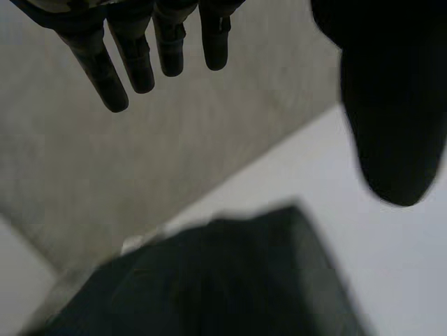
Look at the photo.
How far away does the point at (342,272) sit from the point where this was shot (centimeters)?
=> 27.0 cm
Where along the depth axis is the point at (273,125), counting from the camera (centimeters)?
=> 66.8 cm
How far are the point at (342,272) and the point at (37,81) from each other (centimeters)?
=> 57.9 cm
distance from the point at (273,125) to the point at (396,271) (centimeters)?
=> 47.2 cm
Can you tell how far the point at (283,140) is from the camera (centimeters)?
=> 68.5 cm
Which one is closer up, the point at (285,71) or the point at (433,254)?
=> the point at (433,254)
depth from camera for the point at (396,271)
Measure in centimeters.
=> 24.2 cm
